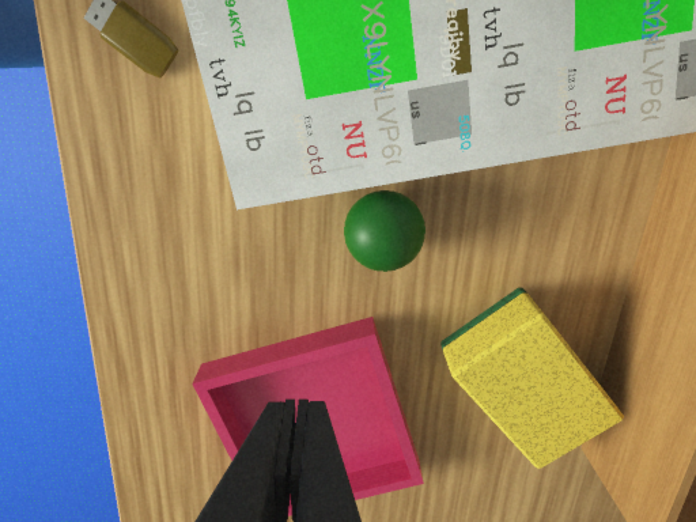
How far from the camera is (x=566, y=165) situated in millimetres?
252

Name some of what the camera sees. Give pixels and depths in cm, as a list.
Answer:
- ball (384,230): 22.2 cm
- sponge (529,379): 26.1 cm
- tray (329,384): 29.6 cm
- plug (132,36): 21.9 cm

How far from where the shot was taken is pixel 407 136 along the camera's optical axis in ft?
0.71

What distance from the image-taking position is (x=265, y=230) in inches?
10.31

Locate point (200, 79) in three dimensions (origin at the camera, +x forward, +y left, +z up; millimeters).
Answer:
(233, 70, 86)

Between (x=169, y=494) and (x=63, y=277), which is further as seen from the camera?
(x=63, y=277)

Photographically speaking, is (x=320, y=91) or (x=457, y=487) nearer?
(x=320, y=91)

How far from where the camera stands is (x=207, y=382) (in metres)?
0.27

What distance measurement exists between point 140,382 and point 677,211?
12.10 inches

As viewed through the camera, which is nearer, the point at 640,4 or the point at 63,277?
the point at 640,4

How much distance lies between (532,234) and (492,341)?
0.203 ft

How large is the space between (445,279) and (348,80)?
122 millimetres

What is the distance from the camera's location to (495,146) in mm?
220

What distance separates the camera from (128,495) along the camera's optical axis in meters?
0.33

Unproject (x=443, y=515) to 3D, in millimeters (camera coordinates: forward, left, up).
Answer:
(344, -67, -178)

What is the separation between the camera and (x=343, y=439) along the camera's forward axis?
0.31 metres

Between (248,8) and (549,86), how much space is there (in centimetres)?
12.9

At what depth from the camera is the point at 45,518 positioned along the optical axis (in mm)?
1613
